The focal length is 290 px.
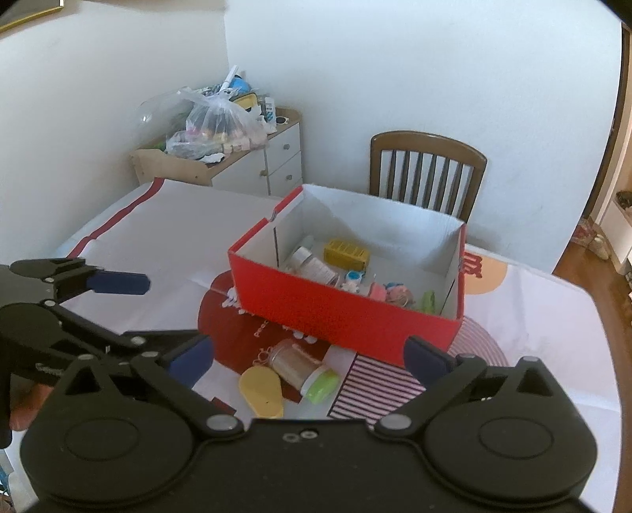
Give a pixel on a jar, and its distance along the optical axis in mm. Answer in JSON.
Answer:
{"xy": [302, 369], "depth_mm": 312}

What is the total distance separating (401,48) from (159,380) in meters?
1.14

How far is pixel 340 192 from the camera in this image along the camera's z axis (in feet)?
1.52

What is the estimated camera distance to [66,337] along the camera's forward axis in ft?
0.33

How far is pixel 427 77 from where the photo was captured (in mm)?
814

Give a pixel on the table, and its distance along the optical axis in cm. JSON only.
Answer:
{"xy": [166, 237], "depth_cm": 56.4}

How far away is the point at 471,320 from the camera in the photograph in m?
0.39

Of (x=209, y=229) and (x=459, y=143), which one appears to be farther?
(x=459, y=143)

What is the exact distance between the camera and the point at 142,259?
0.52 metres

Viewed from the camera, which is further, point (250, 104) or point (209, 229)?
point (250, 104)

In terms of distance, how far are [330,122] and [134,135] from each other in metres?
0.75

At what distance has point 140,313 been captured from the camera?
1.378ft

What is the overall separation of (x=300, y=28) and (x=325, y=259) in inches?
38.73

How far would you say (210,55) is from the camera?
3.022ft

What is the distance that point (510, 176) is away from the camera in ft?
2.98

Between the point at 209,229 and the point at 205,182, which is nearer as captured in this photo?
the point at 209,229

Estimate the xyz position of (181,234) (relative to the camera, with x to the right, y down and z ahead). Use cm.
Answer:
(-26.8, -7.3, 56.7)

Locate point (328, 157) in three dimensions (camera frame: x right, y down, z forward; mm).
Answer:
(75, -486, 1197)

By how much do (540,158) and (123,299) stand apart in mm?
1336
